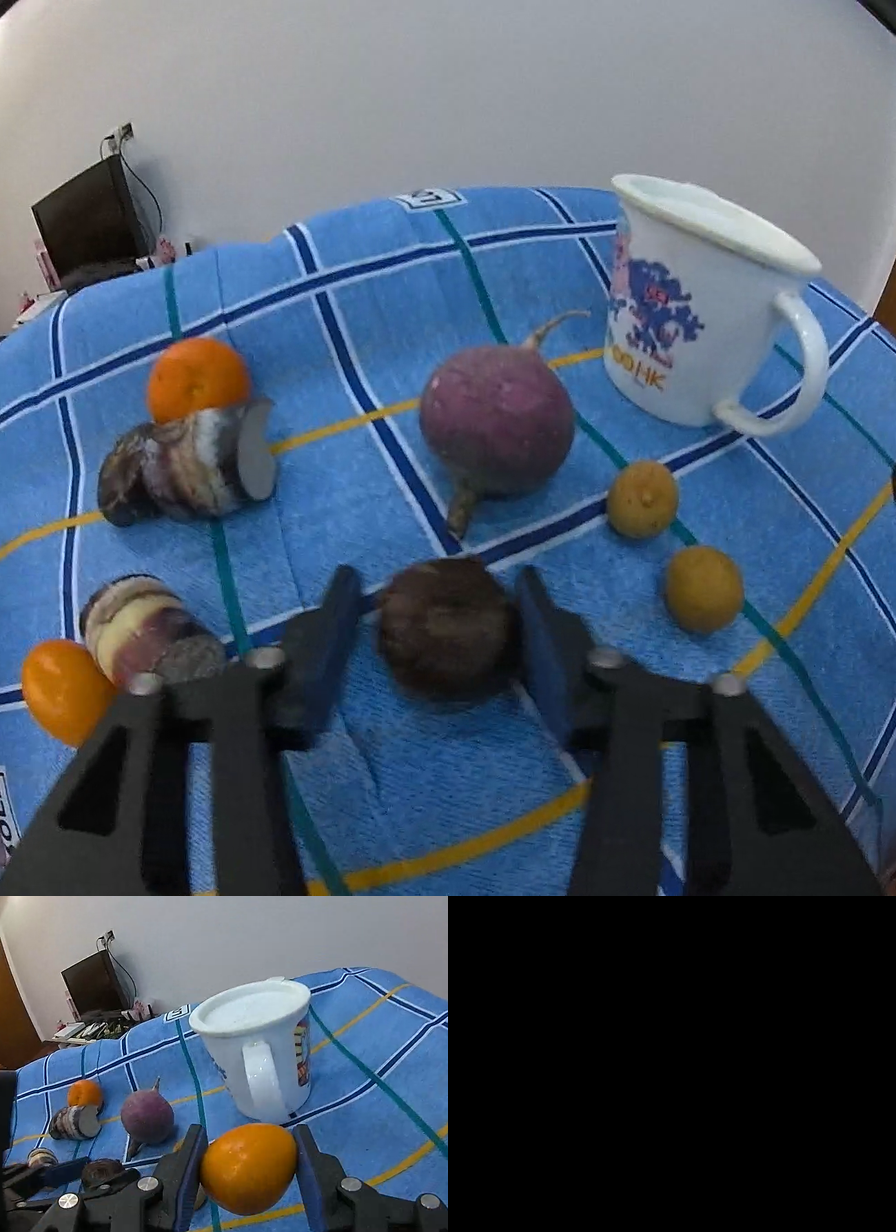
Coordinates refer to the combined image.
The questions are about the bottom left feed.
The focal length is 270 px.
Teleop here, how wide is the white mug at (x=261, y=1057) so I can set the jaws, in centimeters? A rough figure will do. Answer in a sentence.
Side to side, the width of the white mug at (x=261, y=1057) is about 8 cm.
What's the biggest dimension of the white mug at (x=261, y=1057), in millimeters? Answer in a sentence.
The length of the white mug at (x=261, y=1057) is about 124 mm.
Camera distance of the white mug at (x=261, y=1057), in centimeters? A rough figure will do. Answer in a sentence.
From the viewpoint of this photo, the white mug at (x=261, y=1057) is 18 cm away.
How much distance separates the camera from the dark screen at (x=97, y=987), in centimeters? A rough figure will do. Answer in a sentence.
Looking through the camera, the dark screen at (x=97, y=987) is about 169 cm away.
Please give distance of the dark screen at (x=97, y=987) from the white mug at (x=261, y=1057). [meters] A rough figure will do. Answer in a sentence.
The 3D distance between the dark screen at (x=97, y=987) and the white mug at (x=261, y=1057) comes to 1.93 m.
